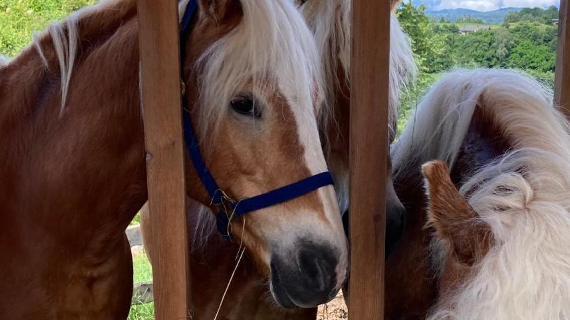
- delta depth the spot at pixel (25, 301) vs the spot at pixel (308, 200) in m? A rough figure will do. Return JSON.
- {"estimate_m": 0.2}
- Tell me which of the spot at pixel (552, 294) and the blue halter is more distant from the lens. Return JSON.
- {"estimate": "blue halter"}
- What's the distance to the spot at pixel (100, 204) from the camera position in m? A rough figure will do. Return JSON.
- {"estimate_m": 1.5}
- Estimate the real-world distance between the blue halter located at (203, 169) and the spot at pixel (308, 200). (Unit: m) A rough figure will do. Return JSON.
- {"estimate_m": 0.2}
